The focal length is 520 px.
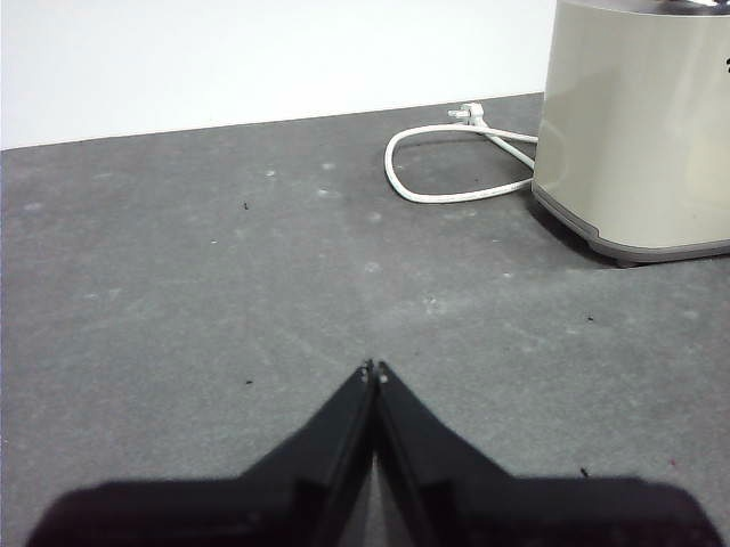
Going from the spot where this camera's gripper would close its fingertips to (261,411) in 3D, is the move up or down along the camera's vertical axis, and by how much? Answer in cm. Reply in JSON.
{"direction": "down", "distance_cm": 4.9}

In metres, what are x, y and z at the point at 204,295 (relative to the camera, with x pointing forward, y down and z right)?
(0.380, 0.016, -0.123)

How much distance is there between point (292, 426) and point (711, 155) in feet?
0.992

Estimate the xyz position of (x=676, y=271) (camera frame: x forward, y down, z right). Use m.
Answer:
(0.377, -0.002, 0.220)

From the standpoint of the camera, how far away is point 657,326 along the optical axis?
328mm

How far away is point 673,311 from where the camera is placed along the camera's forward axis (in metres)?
0.339

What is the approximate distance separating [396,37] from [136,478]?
65.8 cm

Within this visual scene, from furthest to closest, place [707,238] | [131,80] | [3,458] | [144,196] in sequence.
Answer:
[131,80] > [144,196] > [707,238] > [3,458]

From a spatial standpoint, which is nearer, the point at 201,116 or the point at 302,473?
the point at 302,473

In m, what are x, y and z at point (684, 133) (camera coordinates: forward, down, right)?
(0.318, -0.086, 0.190)

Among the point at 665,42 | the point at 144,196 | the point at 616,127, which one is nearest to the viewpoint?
the point at 665,42

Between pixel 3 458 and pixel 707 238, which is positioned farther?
pixel 707 238

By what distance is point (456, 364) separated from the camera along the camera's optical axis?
30.8 cm

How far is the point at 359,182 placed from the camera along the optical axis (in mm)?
543

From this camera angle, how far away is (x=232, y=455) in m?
0.261

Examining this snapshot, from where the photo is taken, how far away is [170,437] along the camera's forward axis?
27.3cm

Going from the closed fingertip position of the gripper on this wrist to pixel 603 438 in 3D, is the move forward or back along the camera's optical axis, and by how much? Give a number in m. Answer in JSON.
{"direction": "forward", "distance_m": 0.127}

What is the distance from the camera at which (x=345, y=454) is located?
8.5 cm

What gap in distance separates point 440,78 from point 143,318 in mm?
587

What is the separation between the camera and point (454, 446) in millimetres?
88

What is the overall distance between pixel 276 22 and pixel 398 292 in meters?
0.484

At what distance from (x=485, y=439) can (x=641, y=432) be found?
0.256ft

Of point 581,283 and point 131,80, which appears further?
point 131,80

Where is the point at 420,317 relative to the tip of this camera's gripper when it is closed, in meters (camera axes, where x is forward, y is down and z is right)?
(0.215, 0.002, 0.032)

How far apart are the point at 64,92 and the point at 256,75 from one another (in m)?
0.243

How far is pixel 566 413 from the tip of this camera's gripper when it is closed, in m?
0.181

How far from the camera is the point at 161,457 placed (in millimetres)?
262
